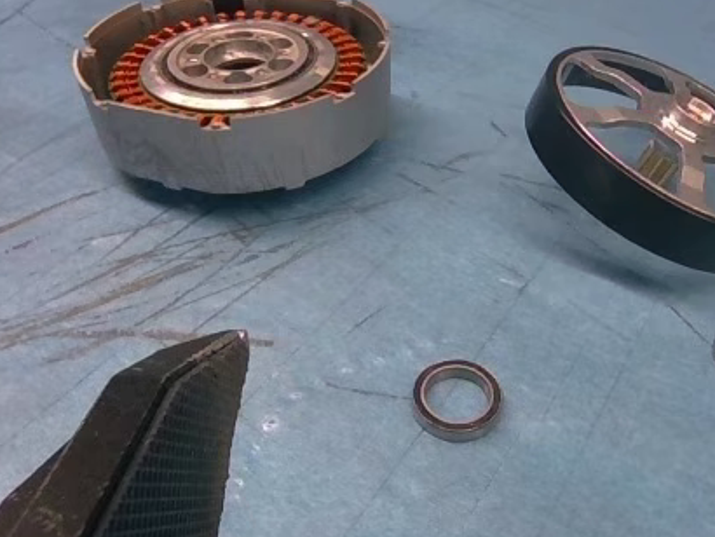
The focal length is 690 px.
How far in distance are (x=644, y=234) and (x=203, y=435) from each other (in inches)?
5.14

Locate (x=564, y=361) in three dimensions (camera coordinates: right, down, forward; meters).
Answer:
(0.052, 0.023, 0.169)

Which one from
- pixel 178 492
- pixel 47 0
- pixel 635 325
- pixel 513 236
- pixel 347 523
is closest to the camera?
pixel 178 492

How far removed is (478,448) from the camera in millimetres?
151

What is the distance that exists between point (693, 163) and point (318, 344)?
4.35 inches

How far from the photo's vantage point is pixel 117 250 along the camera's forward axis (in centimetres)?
20.2

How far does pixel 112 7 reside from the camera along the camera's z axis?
0.318 m

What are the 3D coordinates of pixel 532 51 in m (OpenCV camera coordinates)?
(0.074, -0.092, 0.287)

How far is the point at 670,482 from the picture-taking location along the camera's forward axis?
14.4cm

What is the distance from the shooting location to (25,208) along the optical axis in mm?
215

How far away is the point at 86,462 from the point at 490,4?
0.305 meters

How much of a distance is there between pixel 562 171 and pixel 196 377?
12.8 centimetres

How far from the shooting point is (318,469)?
14.9cm

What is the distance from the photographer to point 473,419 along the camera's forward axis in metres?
0.156

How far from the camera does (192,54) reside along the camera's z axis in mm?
226

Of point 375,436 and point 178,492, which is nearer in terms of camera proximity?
point 178,492

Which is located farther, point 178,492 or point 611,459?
point 611,459
